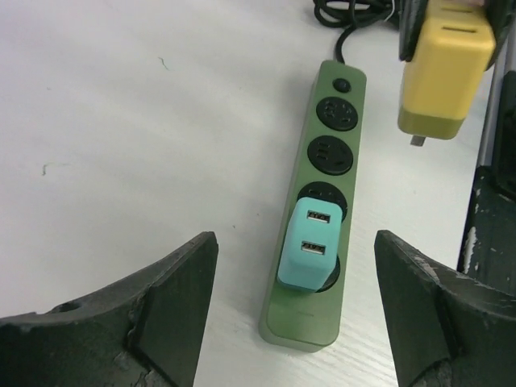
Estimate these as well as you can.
- Before I do anything, I need to know how wide the socket located at (301, 314) is. (in centimetres) Tell me briefly.
- Best guess: 4.8 cm.
- How far is it from the teal USB plug located at (313, 233) over to the yellow plug located at (445, 68), in centimetres? Tell me briefly.
- Close to 9.7 cm.
- From this vantage point, how far off is the teal USB plug located at (313, 233), in centimetres? Tell me briefly.
- That's 18.1 cm.
